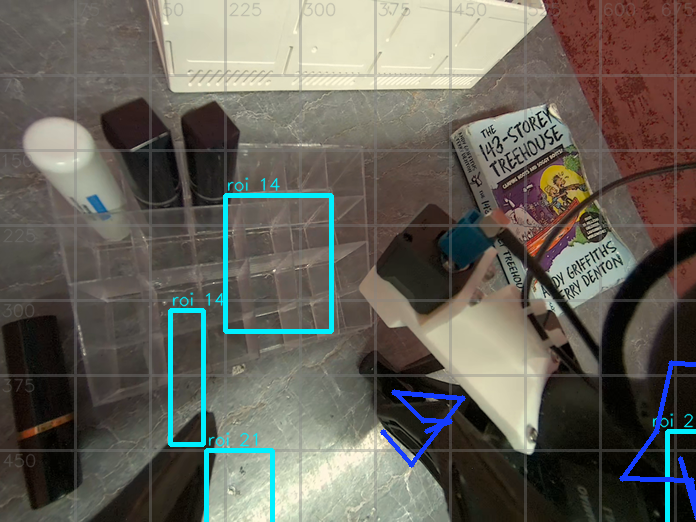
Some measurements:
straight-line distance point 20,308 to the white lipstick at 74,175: 10.6 cm.
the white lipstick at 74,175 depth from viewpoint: 9.1 cm.
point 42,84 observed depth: 16.6 cm.
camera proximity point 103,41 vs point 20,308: Point 20,308.
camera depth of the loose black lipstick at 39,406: 12.5 cm.
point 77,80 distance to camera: 17.5 cm.
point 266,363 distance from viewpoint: 18.9 cm.
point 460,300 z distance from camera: 12.3 cm.
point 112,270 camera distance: 16.1 cm.
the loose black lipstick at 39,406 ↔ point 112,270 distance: 6.9 cm.
